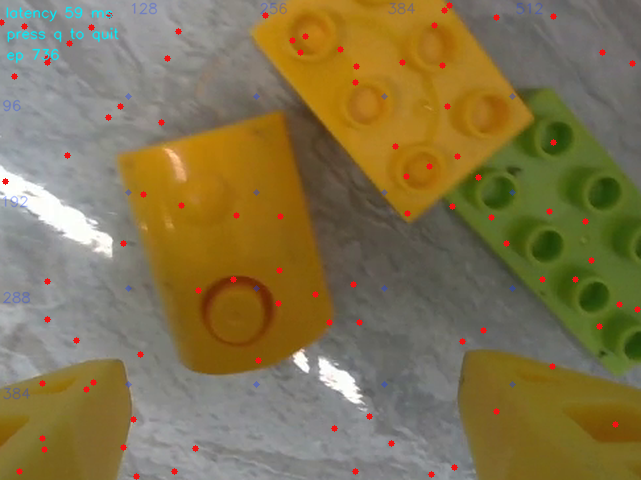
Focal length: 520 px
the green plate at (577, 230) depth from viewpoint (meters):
0.11
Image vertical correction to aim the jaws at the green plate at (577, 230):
up
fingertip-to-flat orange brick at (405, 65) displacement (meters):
0.02 right, 0.05 up, 0.03 forward
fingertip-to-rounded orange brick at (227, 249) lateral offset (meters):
0.01 left
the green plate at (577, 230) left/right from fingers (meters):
0.06 right
